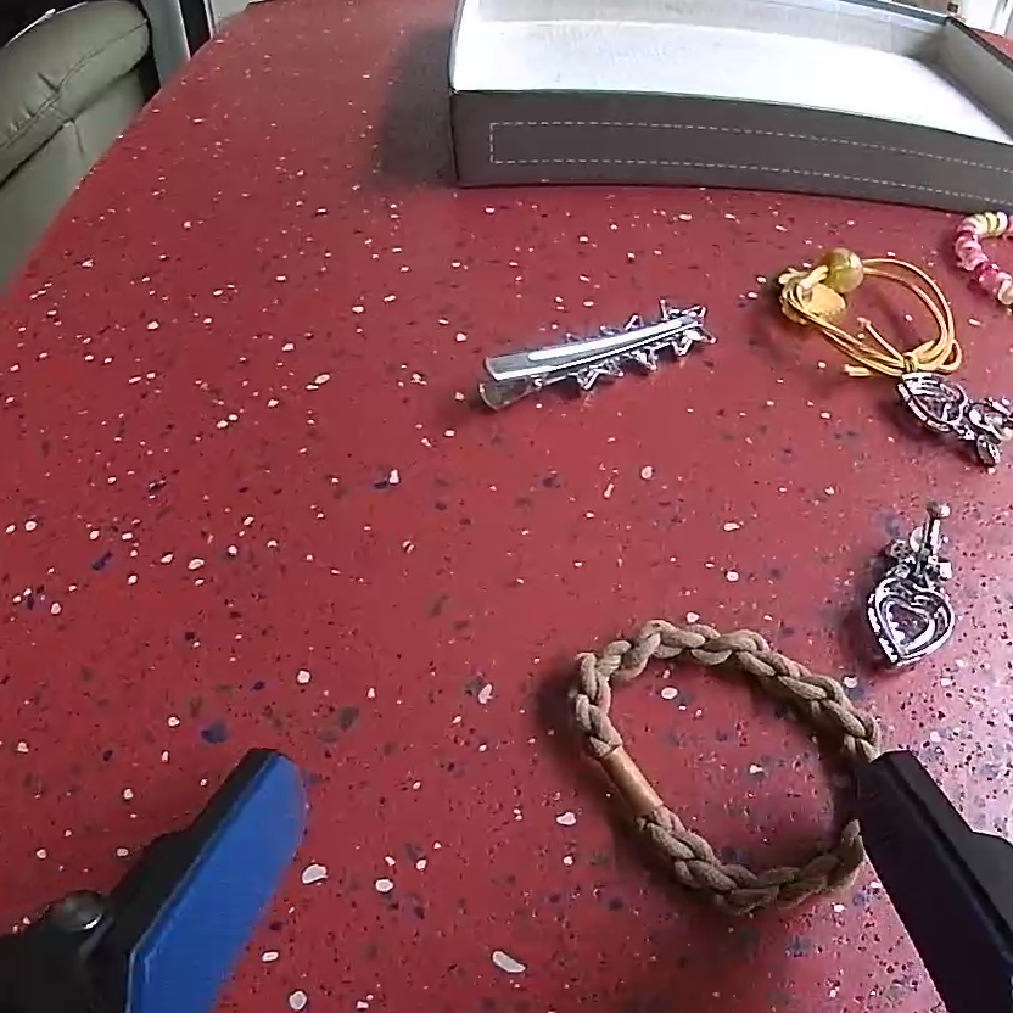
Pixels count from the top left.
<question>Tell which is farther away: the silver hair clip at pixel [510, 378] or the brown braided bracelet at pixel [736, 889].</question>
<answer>The silver hair clip.</answer>
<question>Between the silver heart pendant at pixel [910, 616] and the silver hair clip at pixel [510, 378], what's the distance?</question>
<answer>10.0 cm.</answer>
